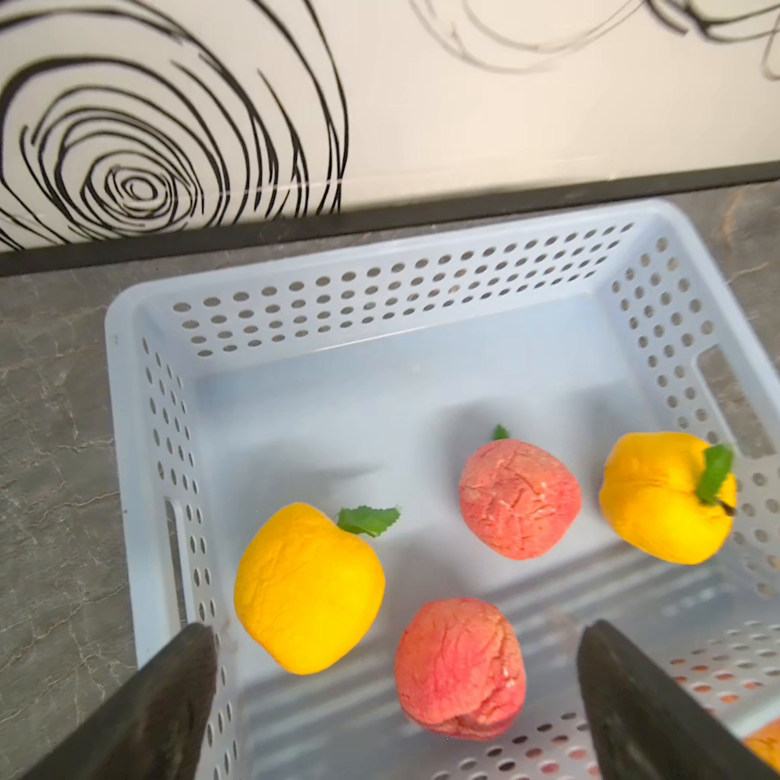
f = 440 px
The red peach at <457, 659>: lateral and vertical shift needed to align the TCP in centimetres? Roughly is fine. right: 3, then down: 10
Is the pointing axis of your fingers within 3 cm of the basket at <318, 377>? Return a boolean. false
What's the along-axis gap between the gripper tips and the basket in centimetres? Roughly is fine. Just the number. 20
Would the gripper still be short of the red peach at <457, 659> after advancing 3 cm in the direction it points? Return a boolean. true
